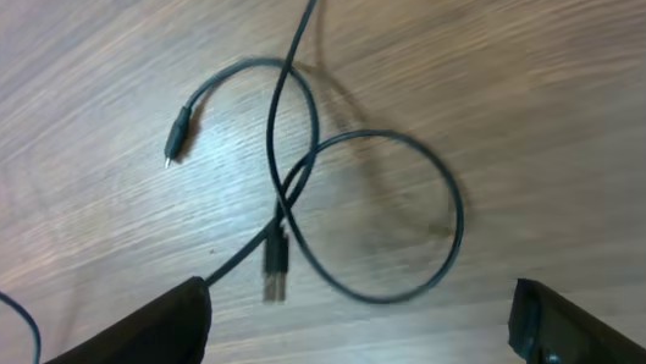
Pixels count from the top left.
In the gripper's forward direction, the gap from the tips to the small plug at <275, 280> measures 11 cm.
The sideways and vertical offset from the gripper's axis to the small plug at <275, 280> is 5 cm to the left and 10 cm down.
